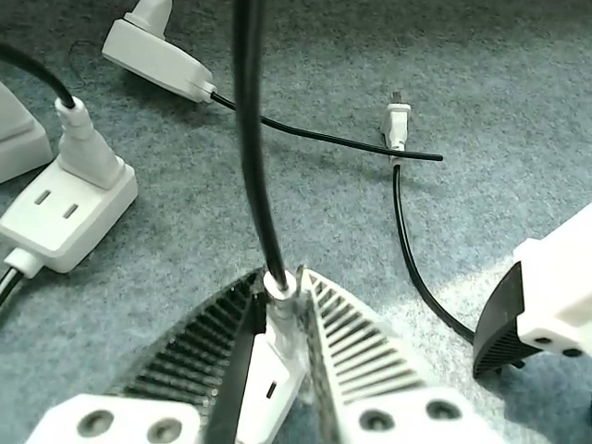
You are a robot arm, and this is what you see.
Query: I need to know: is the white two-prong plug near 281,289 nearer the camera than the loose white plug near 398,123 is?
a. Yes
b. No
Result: a
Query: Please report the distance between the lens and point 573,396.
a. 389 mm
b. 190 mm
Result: b
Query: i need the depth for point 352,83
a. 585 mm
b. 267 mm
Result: b
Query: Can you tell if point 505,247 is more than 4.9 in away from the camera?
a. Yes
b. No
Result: a
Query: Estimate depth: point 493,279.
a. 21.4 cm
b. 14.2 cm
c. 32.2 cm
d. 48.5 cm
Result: a
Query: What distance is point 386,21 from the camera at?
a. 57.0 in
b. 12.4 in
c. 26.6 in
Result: b
